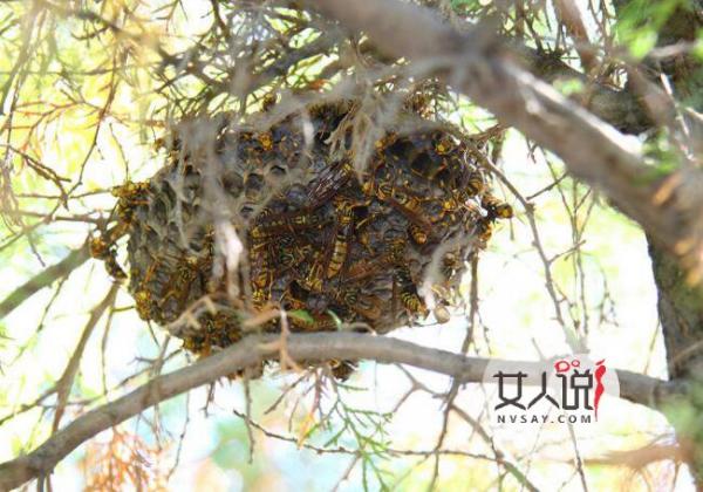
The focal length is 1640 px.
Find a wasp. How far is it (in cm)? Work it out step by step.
Pixel: (340, 237)
Opposite edges: (334, 275), (346, 199)
Size in pixels = √((346 − 334)² + (275 − 199)²) = 77 px
Physical size ≈ 1.9 cm
Depth = focal length × physical size ÷ size in pixels = 1640 × 1.9 ÷ 77 = 40.5 cm
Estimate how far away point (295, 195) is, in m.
0.405
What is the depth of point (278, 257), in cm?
41.0
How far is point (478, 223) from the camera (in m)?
0.423
